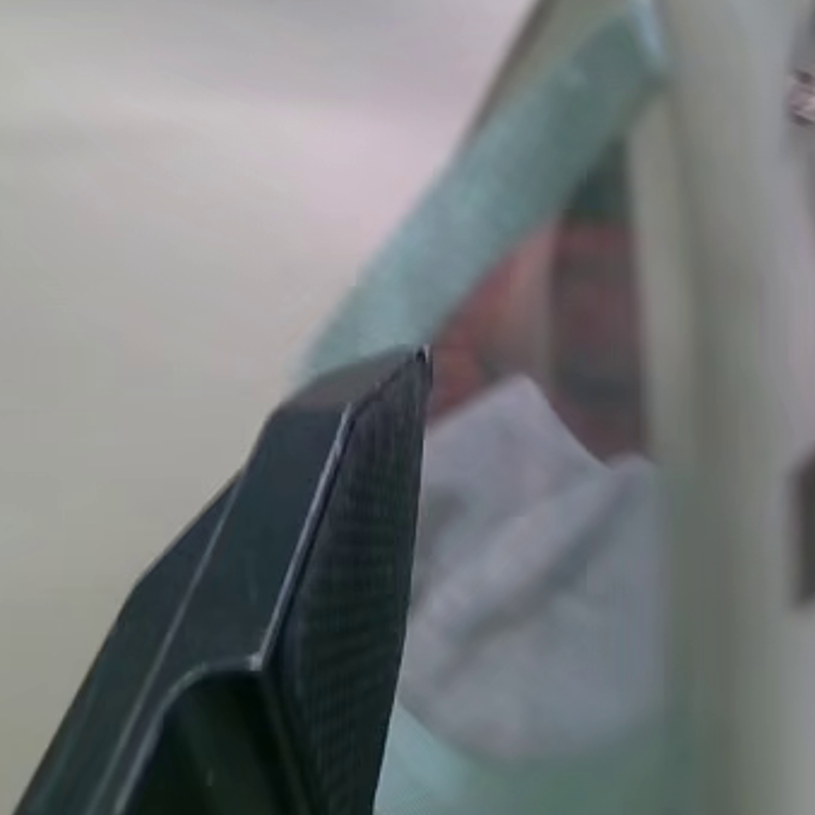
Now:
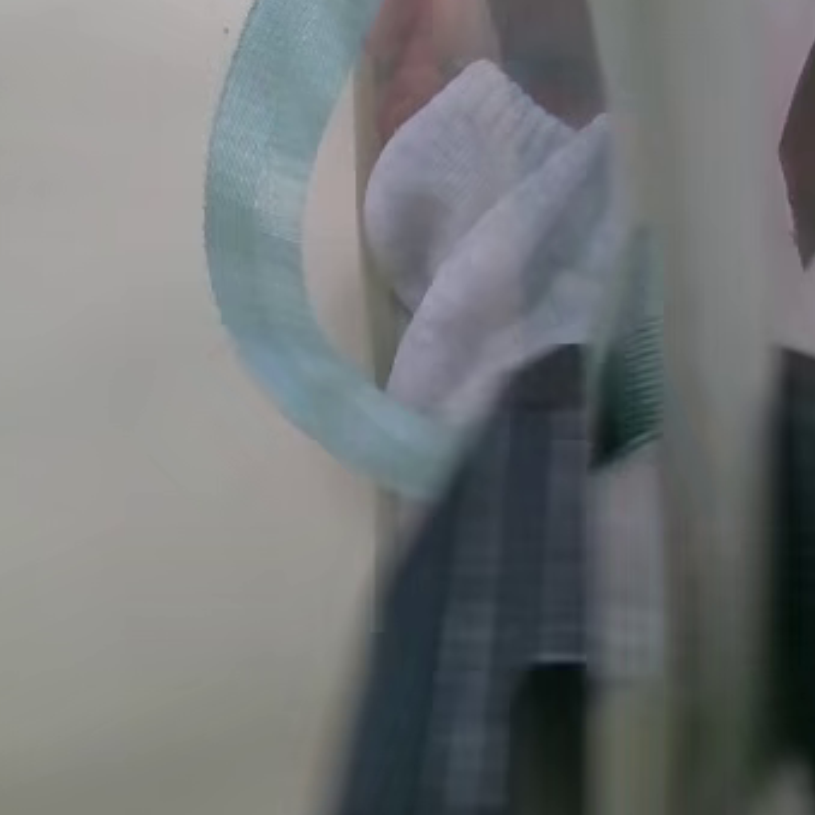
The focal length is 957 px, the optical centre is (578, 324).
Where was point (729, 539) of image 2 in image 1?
out of view
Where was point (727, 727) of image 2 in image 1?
out of view
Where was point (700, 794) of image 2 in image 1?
out of view
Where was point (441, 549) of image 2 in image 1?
on the gripper
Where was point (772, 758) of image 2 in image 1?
out of view
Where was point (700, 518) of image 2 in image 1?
out of view
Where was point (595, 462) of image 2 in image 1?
out of view
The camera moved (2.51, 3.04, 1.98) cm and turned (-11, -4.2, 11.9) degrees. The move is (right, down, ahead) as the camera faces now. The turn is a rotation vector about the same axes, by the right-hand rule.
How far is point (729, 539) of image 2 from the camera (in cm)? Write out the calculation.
Match in image 1: out of view, so can't triangulate
Depth ≈ 7.0 cm
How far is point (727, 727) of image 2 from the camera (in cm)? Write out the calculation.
Match in image 1: out of view, so can't triangulate
Depth ≈ 6.8 cm
